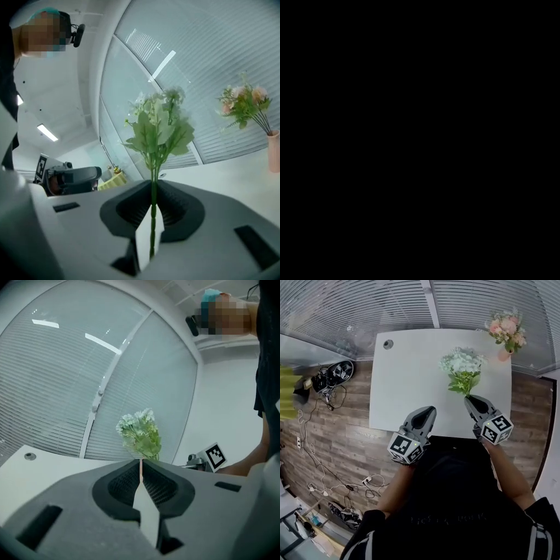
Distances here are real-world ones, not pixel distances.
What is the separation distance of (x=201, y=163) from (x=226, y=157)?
0.161 m

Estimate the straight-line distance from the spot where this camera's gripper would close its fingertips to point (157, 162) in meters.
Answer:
0.026

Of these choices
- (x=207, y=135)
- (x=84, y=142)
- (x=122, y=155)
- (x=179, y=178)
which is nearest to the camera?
(x=207, y=135)

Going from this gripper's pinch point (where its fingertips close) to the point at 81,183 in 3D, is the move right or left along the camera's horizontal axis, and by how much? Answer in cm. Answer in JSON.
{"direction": "left", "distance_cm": 12.9}

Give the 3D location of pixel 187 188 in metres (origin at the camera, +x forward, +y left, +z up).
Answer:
(0.072, -0.049, -0.053)

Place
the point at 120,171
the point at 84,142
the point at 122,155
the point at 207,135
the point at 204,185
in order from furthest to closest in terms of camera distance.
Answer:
the point at 84,142
the point at 120,171
the point at 122,155
the point at 207,135
the point at 204,185

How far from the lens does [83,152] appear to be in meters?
3.255

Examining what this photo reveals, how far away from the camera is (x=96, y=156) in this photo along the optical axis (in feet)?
11.206

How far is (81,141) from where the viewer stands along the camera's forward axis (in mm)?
3336

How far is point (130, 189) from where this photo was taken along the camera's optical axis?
0.265ft

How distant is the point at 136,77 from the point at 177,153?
2.467 feet

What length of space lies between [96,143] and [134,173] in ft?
8.973

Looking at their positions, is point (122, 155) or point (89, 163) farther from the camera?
point (89, 163)

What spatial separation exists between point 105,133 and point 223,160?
90.42 inches

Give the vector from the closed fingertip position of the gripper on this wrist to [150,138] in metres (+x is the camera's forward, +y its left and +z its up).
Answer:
(0.003, -0.005, 0.053)

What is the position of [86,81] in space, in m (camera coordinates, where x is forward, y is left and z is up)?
(1.787, 1.479, 1.531)

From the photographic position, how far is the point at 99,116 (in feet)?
6.786

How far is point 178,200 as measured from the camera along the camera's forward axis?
2.47 inches

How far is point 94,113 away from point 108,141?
41.23 inches

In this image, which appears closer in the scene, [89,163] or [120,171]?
[120,171]

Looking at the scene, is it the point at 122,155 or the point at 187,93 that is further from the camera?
the point at 122,155

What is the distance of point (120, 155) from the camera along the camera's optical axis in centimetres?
179.4

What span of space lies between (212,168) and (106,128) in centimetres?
198.9

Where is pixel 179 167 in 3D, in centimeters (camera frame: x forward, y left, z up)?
(60.4, -31.2, -22.3)

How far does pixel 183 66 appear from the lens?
310mm

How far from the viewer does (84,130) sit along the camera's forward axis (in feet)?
11.417

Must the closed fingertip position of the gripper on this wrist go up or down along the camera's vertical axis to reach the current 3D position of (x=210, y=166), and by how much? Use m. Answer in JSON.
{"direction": "down", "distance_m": 0.099}
